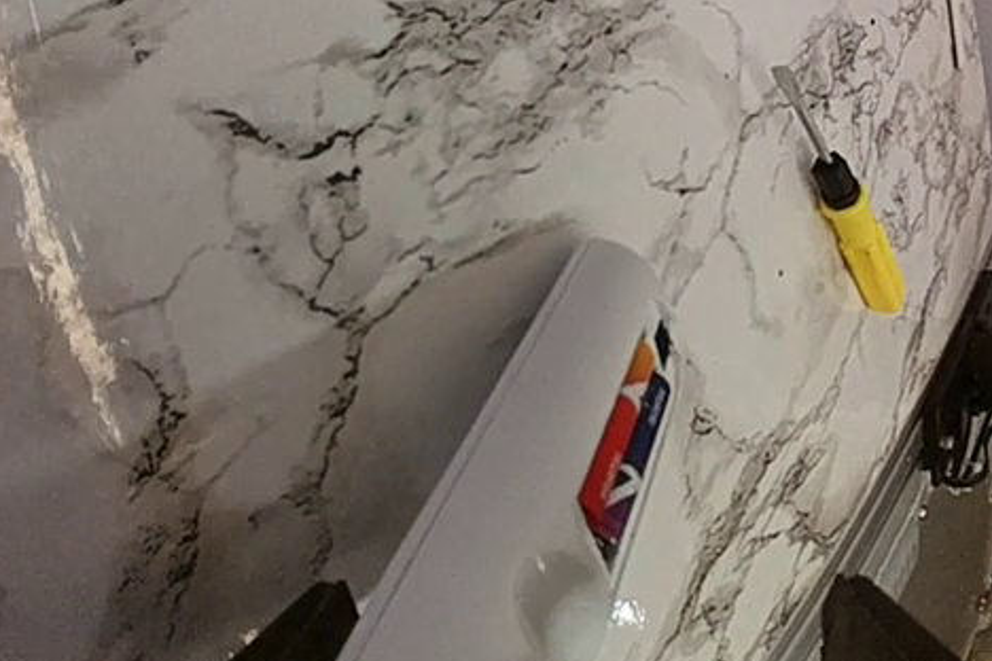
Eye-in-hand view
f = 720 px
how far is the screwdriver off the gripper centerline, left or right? Right: 0.095 metres
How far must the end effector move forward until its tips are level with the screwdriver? 0.173 metres
